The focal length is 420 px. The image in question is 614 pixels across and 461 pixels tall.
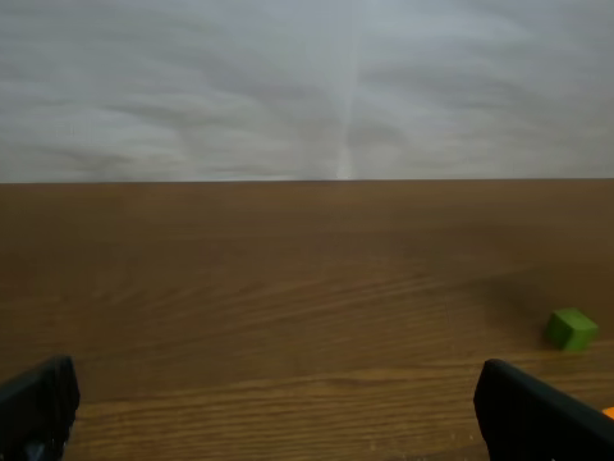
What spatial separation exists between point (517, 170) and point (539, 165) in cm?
4.3

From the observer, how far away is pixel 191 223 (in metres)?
0.519

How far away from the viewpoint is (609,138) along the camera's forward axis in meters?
0.816

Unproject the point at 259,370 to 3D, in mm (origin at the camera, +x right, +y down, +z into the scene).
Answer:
(-38, 110, 324)

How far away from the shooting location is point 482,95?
698 mm

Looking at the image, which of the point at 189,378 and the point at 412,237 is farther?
the point at 412,237

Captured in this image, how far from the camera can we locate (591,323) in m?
0.394

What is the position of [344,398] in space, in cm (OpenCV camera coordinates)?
(2.7, 12.5, 31.1)

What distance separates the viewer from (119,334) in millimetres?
337

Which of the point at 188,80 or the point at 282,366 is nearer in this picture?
the point at 282,366

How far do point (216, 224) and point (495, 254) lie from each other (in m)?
0.352

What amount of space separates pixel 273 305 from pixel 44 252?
0.257m

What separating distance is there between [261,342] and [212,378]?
0.055m

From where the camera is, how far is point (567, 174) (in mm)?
834

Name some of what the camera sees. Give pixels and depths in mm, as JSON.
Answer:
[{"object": "green cube", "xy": [571, 329], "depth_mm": 386}]

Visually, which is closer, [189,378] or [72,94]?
[189,378]

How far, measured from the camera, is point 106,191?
572 mm

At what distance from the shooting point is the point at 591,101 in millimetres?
761
